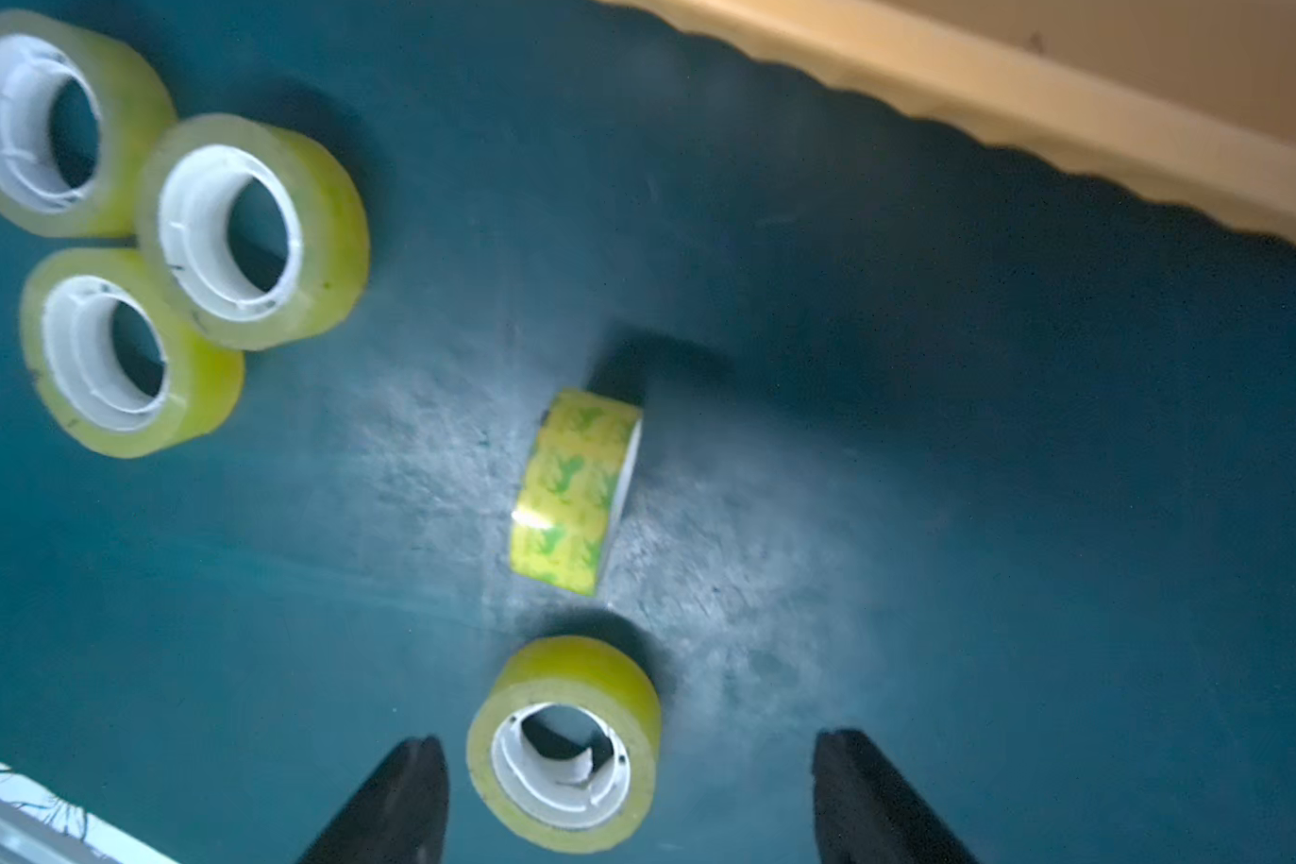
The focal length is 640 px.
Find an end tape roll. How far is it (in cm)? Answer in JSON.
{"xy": [574, 808], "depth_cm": 16.6}
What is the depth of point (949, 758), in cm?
16.1
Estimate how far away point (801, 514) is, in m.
0.154
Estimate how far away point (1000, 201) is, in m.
0.133
